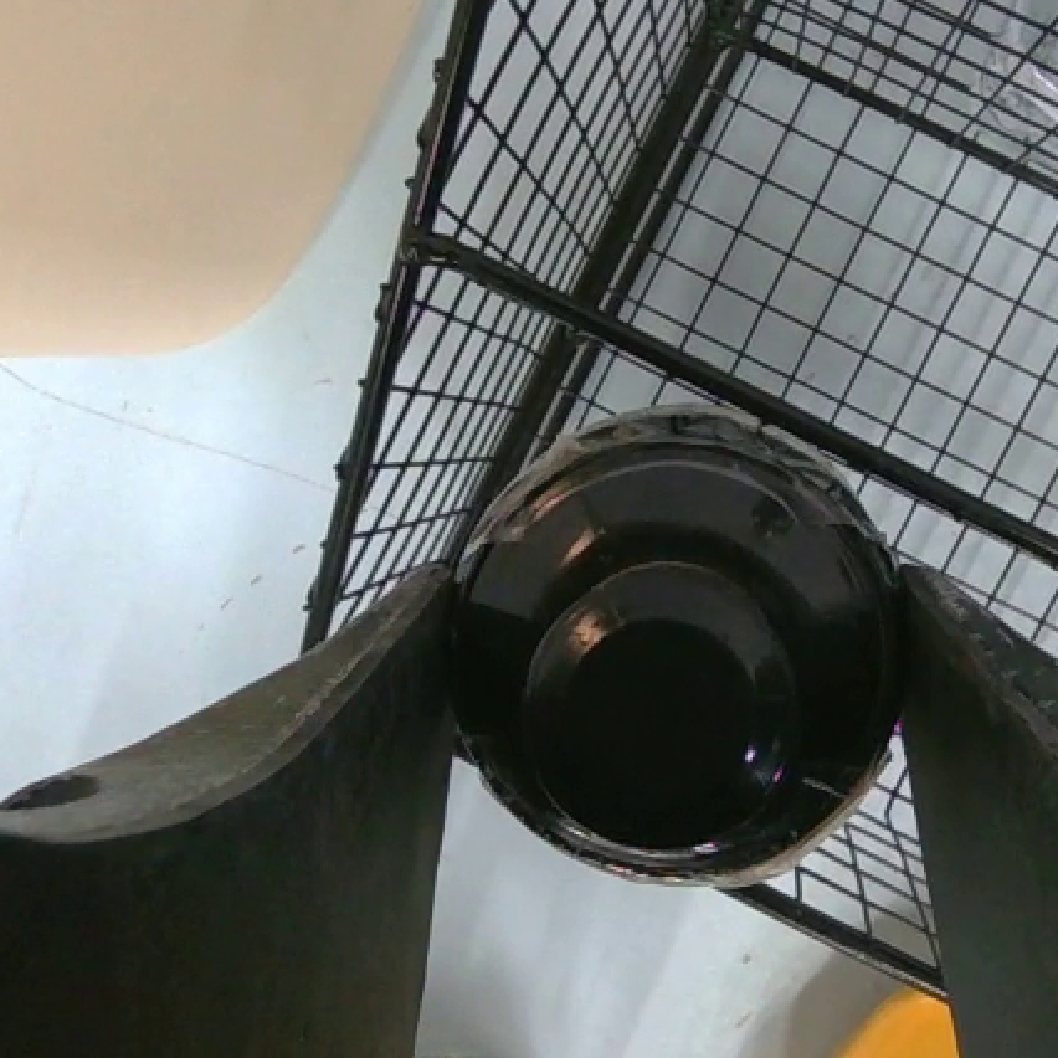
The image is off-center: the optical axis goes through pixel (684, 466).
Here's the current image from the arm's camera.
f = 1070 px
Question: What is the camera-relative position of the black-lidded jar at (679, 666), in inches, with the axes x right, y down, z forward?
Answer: [0.0, 0.8, 4.4]

